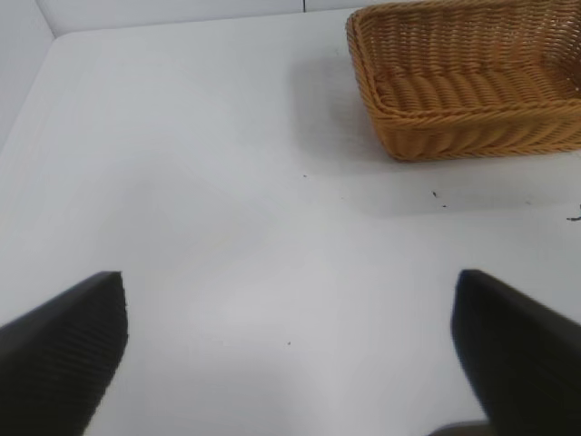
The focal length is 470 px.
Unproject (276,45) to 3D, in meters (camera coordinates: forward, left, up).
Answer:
(0.570, 0.024, 0.194)

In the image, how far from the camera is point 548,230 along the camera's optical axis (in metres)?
0.396

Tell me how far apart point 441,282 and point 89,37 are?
0.516 meters

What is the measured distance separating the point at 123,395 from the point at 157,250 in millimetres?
116

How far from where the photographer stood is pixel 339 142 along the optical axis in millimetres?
465

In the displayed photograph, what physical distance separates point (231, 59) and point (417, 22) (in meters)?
0.214

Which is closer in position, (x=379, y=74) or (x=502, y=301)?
(x=502, y=301)

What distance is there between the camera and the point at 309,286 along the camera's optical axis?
1.210 ft

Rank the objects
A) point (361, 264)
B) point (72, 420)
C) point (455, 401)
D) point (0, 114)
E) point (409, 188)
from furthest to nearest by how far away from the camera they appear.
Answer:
point (0, 114)
point (409, 188)
point (361, 264)
point (455, 401)
point (72, 420)

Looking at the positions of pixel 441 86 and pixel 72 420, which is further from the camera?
pixel 441 86

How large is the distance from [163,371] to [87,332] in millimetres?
249

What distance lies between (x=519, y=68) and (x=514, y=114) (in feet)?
0.590

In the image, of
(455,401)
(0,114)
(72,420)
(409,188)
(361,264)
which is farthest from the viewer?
(0,114)

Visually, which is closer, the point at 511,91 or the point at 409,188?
the point at 409,188

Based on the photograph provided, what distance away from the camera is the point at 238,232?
0.402m

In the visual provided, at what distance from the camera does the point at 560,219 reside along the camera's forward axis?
403mm

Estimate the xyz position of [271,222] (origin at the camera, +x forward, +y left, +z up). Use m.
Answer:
(0.407, 0.021, -0.015)

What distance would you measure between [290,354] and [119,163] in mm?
251

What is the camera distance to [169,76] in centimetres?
53.9

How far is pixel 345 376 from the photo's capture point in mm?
328

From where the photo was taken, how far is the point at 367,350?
0.339m

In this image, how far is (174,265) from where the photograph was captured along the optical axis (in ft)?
1.256

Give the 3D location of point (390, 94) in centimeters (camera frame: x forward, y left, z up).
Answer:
(48.6, -9.8, 11.5)
